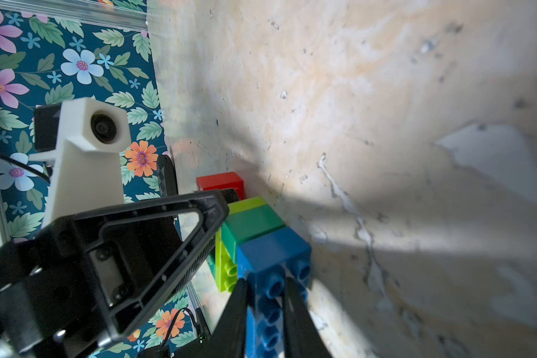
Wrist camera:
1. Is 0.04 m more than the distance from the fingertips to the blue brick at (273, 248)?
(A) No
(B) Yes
(B)
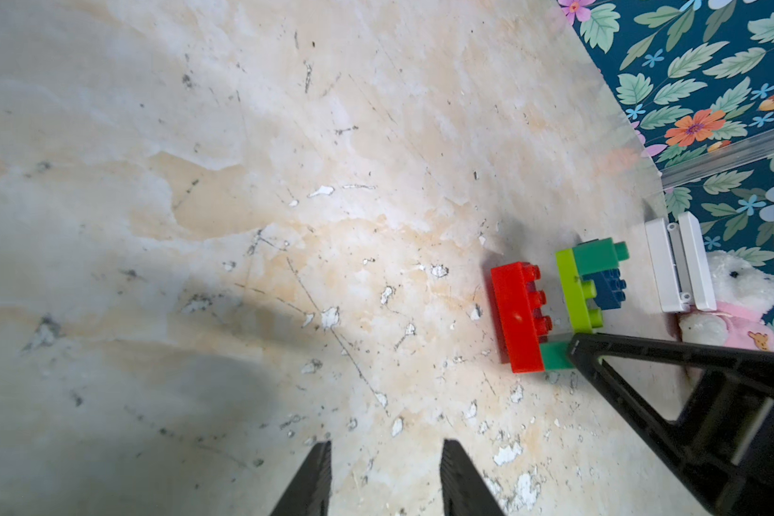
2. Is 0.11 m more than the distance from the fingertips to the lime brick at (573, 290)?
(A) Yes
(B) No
(B)
